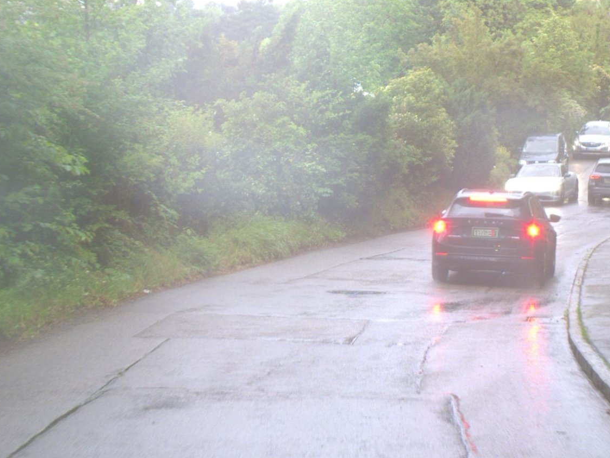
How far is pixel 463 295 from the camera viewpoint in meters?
25.9

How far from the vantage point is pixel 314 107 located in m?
39.7

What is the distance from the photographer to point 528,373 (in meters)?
16.0

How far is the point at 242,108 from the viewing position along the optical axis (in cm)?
3520

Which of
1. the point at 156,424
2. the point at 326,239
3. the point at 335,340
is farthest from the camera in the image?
the point at 326,239

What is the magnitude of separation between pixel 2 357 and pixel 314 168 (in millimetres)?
20236

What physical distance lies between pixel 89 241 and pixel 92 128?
6.62 feet

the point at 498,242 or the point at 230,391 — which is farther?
the point at 498,242

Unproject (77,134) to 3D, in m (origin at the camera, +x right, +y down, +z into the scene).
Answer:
(-2.98, -1.24, 24.26)

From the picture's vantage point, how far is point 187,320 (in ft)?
70.3

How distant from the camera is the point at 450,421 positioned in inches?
496

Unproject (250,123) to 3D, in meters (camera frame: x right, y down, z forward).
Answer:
(-1.03, -1.98, 34.95)

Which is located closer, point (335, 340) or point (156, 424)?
point (156, 424)

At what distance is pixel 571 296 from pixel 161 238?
610 cm

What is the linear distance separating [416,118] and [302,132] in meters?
14.0

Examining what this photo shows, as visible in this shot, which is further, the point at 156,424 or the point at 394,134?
the point at 394,134

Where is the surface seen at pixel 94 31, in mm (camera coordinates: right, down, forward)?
(-2857, -2662, 25121)

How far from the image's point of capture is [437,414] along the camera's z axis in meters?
12.8

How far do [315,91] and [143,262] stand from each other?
1531cm

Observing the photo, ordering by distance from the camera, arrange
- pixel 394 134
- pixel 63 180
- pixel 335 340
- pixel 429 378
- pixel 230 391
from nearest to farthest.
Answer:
pixel 230 391, pixel 429 378, pixel 335 340, pixel 63 180, pixel 394 134

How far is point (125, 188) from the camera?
81.6ft

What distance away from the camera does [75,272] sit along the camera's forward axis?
22.6 metres

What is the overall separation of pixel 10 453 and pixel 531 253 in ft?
56.9
